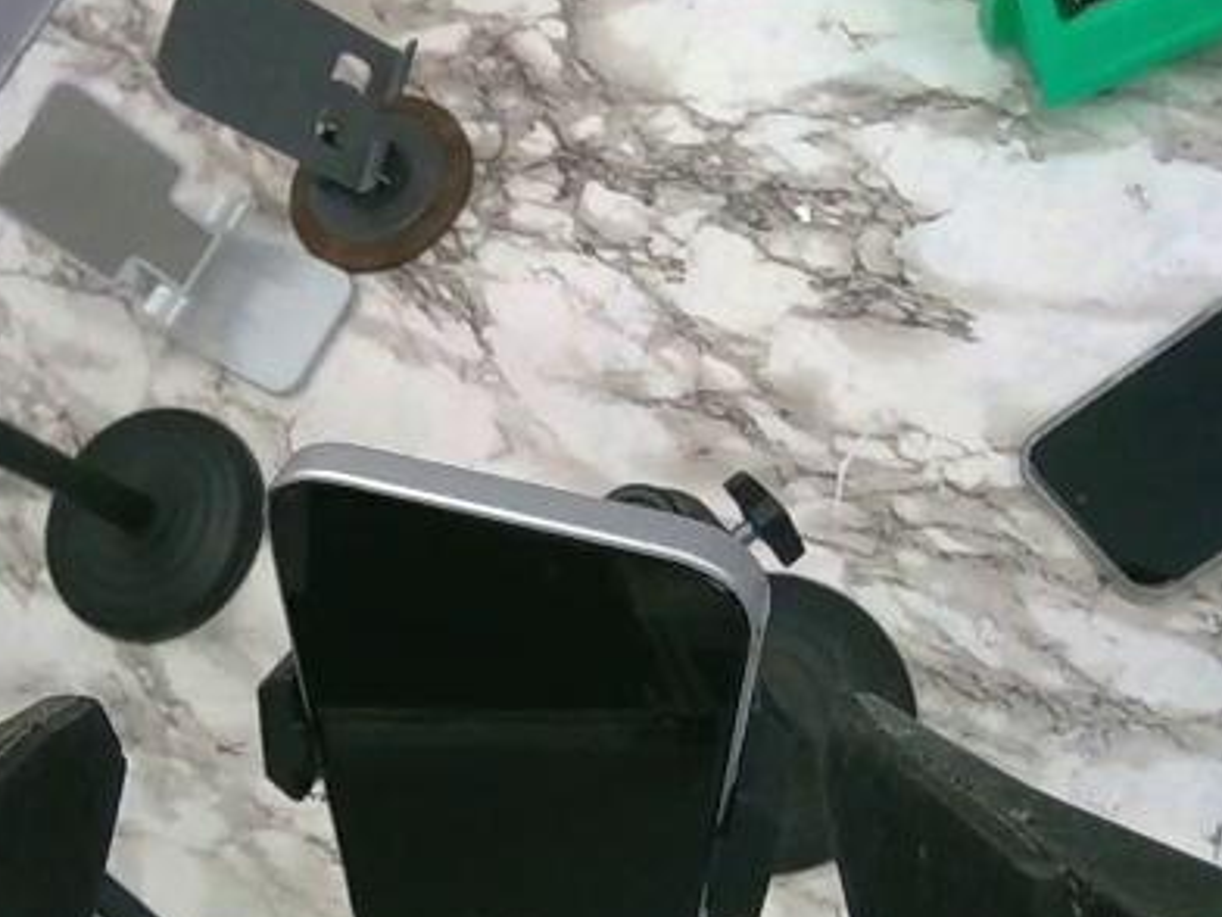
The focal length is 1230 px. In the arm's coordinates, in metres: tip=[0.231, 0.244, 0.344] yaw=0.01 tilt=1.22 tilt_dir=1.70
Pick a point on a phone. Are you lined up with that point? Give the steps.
Phone: pixel (519, 750)
Going straight down, the gripper lands at: (558, 781)
Error right in the picture ≈ -0.005 m
Error up in the picture ≈ 0.004 m
Picture right, in the arm's axes = (cos(yaw), sin(yaw)) = (cos(0.01), sin(0.01)) = (1.000, 0.010)
Picture up, in the arm's axes = (-sin(yaw), cos(yaw)) = (-0.010, 1.000)
Move = error right · picture right + error up · picture up = -0.005 · (1.000, 0.010) + 0.004 · (-0.010, 1.000) = (-0.005, 0.004) m
Target = tip + move = (0.231, 0.244) + (-0.005, 0.004) = (0.226, 0.248) m
Distance to move = √((-0.005)² + 0.004²) = 0.006 m
Lined up (within 0.02 m)? 0.006 < 0.02, so yes
